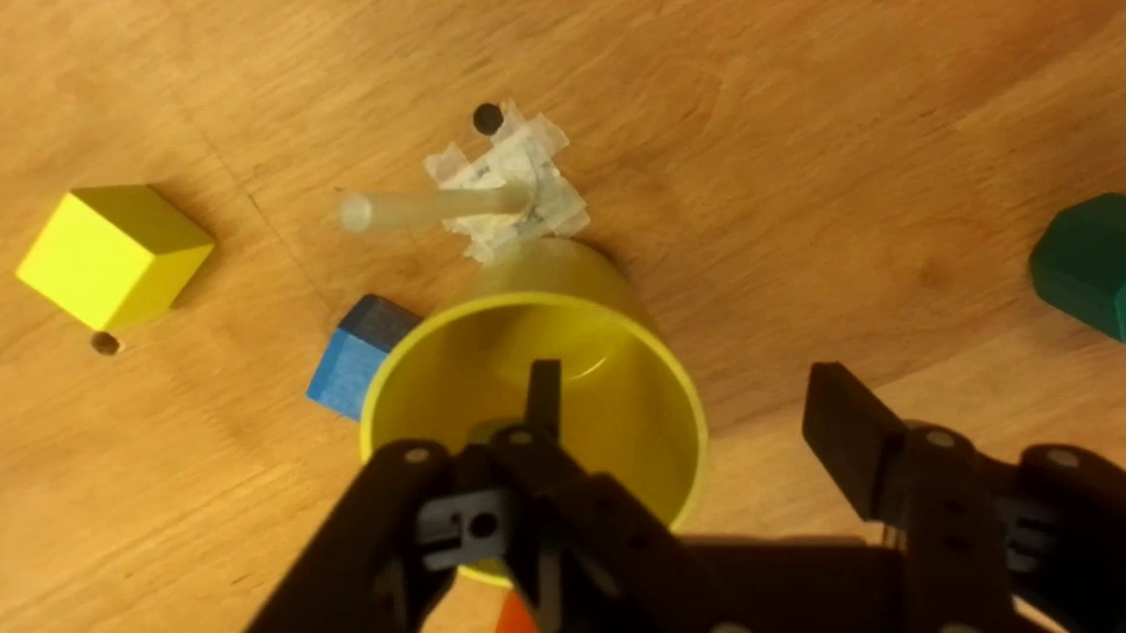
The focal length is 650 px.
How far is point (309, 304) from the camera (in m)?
0.223
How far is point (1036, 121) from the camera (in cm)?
19.3
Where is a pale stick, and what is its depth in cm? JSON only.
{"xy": [432, 207], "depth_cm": 13.9}
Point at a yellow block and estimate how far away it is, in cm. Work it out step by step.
Position in the image: (106, 260)
Edge pixels: (73, 316), (158, 193)
Span in the image = sqrt((158 - 73)^2 + (316 - 193)^2) = 150 px
Real span ≈ 4.5 cm
Distance = focal length * real span / span in the image = 650 * 4.5 / 150 = 19.5 cm
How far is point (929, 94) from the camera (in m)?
0.191
